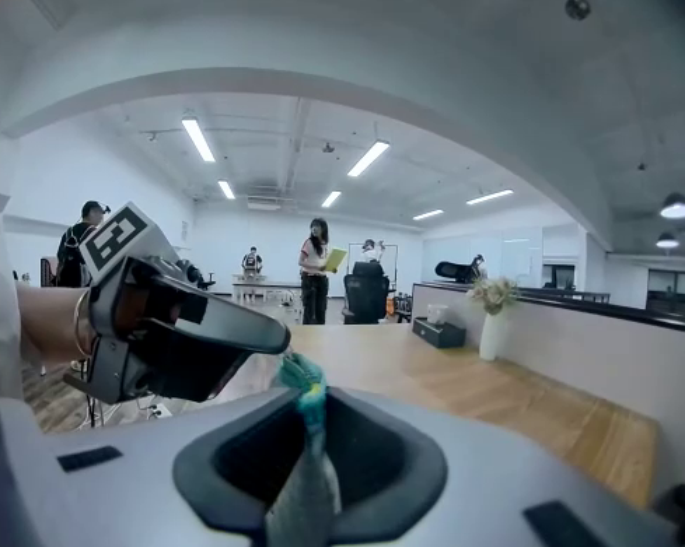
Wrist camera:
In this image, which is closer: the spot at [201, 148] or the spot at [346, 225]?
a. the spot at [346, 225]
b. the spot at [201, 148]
b
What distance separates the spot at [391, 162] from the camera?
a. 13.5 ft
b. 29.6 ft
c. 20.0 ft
a
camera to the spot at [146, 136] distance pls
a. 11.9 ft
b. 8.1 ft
b
